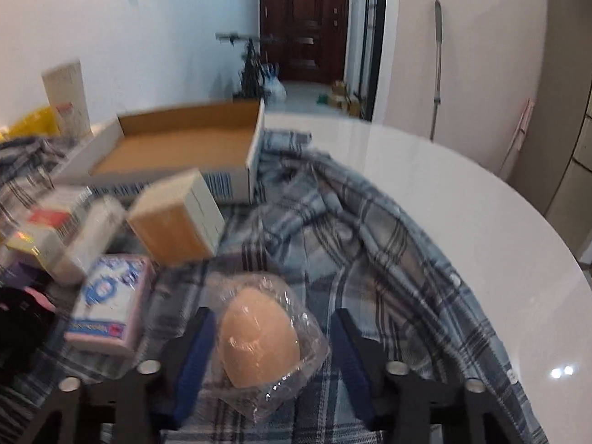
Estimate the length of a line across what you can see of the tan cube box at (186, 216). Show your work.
True size ≈ 6.3 cm
Endpoints: (139, 240), (216, 203)
Size in the image = √((216 - 139)² + (240 - 203)²) = 85 px
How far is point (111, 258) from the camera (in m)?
0.18
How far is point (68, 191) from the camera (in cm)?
21.5
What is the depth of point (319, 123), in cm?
43.7
